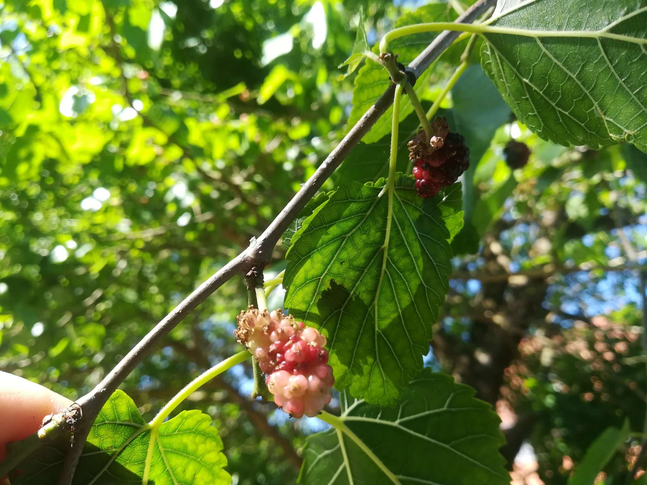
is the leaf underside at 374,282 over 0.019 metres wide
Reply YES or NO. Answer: YES
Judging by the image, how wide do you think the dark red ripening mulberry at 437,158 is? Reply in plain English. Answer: The dark red ripening mulberry at 437,158 measures 0.013 metres across.
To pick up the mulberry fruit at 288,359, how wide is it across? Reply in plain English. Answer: The physical width of the mulberry fruit at 288,359 comes out to 0.013 metres.
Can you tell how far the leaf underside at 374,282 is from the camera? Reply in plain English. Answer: The leaf underside at 374,282 sits 0.126 metres from the camera.
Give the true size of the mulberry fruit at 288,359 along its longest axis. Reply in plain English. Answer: At full length, the mulberry fruit at 288,359 measures close to 0.022 metres.
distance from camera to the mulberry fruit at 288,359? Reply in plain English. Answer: The distance from the camera to the mulberry fruit at 288,359 is 0.107 metres.
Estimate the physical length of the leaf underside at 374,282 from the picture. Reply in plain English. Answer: Measured along its longest side, the leaf underside at 374,282 is about 0.048 metres.
